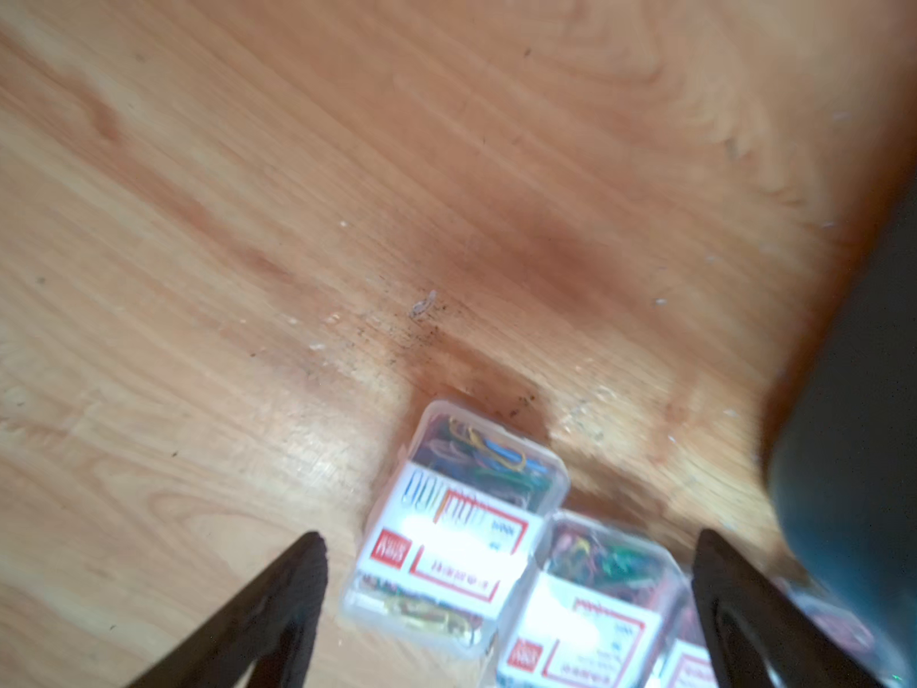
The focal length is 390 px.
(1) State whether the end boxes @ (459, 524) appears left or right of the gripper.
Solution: left
